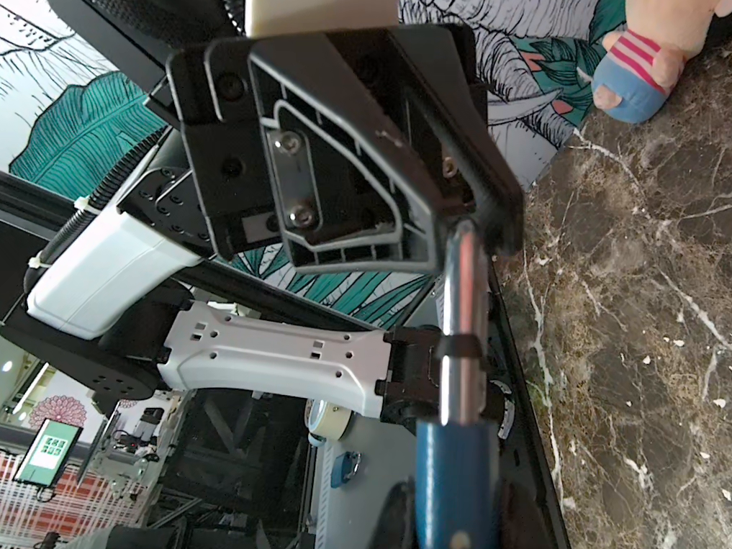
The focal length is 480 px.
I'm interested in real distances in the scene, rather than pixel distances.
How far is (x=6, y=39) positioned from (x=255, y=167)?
635mm

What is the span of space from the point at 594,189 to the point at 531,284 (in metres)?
0.126

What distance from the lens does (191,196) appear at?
266 millimetres

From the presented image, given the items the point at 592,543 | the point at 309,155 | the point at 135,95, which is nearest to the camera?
the point at 309,155

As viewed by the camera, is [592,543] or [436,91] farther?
[592,543]

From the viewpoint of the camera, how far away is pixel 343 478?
80.6 centimetres

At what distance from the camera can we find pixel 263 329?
47.5 cm

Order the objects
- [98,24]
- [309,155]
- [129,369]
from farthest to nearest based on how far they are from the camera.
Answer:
[129,369] > [98,24] > [309,155]

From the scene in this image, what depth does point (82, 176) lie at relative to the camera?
28.72 inches

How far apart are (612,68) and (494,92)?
0.193 metres

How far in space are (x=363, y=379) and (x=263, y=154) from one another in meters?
0.318

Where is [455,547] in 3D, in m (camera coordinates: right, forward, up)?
(0.014, 0.072, -0.037)

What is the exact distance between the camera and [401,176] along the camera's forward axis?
10.0 centimetres

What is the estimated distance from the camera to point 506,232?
0.098 m

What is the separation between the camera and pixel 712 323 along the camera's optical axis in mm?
330

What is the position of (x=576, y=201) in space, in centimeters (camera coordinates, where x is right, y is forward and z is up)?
(24.8, 53.0, 7.9)

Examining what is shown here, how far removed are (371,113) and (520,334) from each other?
475 mm

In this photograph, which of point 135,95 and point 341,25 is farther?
point 135,95

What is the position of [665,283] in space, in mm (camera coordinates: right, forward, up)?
(258, 381, -8)

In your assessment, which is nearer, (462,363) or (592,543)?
(462,363)

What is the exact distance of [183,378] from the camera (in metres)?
0.460

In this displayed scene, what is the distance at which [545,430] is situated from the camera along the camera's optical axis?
454 mm

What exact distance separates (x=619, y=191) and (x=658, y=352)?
179mm
